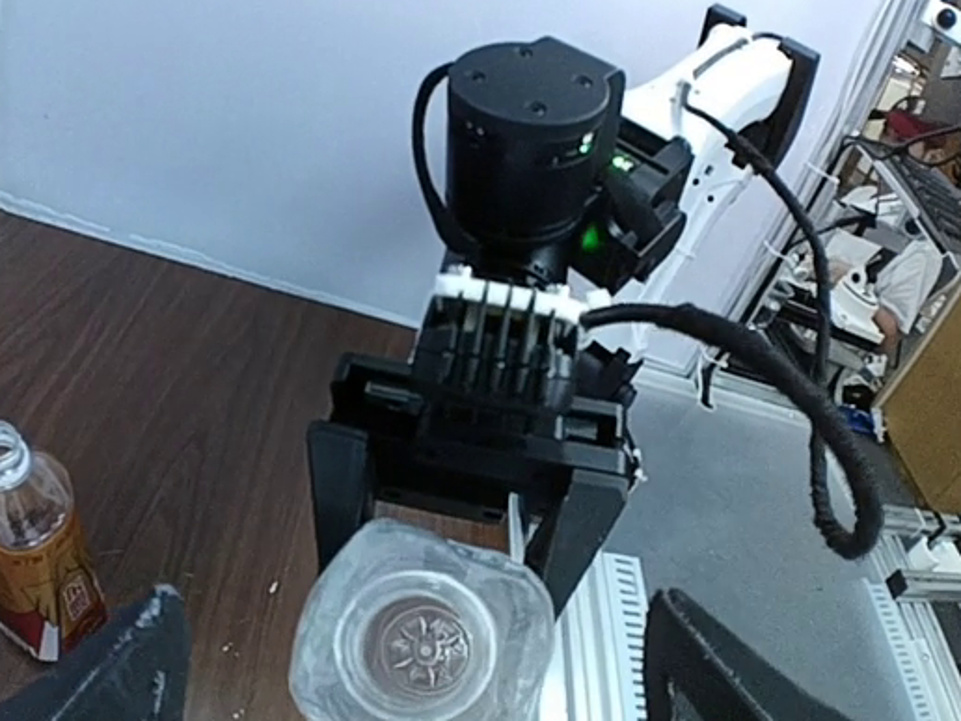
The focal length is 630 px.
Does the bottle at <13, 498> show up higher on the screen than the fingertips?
Yes.
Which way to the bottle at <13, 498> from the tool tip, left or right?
My answer: left.
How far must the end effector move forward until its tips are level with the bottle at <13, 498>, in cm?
12.1 centimetres more.
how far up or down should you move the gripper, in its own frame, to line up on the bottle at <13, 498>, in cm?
Shift 9.7 centimetres down.
